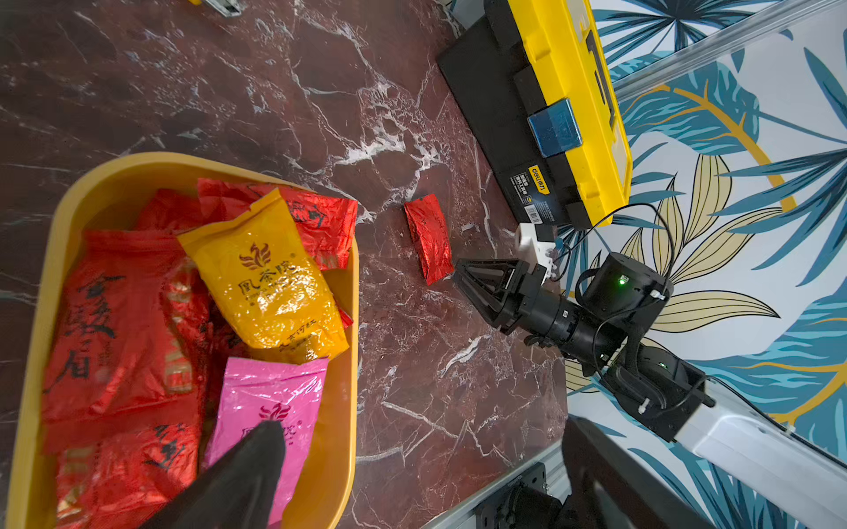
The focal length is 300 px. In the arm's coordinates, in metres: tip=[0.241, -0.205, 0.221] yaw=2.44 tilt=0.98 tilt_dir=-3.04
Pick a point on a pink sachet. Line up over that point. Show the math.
Pink sachet: pixel (269, 398)
Where the gripper would land: (282, 381)
Offset right in the image ≈ -0.005 m
Offset up in the image ≈ -0.008 m
Image right, in the arm's axes = (cos(yaw), sin(yaw)) = (cos(2.44), sin(2.44)) = (-0.764, 0.645)
Image up, in the arm's axes = (-sin(yaw), cos(yaw)) = (-0.645, -0.764)
Move = offset right × image right + offset up × image up = -0.005 × (-0.764, 0.645) + (-0.008) × (-0.645, -0.764) = (0.009, 0.003) m
Goal = tip + move = (0.241, -0.205) + (0.009, 0.003) = (0.250, -0.202) m
Distance to move = √(0.009² + 0.003²) = 0.009 m
Lined up already (within 0.02 m)? 0.009 < 0.02, so yes
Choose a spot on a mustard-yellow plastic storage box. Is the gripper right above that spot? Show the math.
Mustard-yellow plastic storage box: pixel (114, 188)
Where the gripper would land: (282, 381)
Offset right in the image ≈ -0.080 m
Offset up in the image ≈ 0.100 m
Image right, in the arm's axes = (cos(yaw), sin(yaw)) = (cos(2.44), sin(2.44)) = (-0.764, 0.645)
Image up, in the arm's axes = (-sin(yaw), cos(yaw)) = (-0.645, -0.764)
Move = offset right × image right + offset up × image up = -0.080 × (-0.764, 0.645) + 0.100 × (-0.645, -0.764) = (-0.003, -0.128) m
Goal = tip + move = (0.241, -0.205) + (-0.003, -0.128) = (0.238, -0.333) m
Distance to move = √((-0.003)² + (-0.128)²) = 0.128 m
Lined up (within 0.02 m)? 0.128 ≥ 0.02, so no
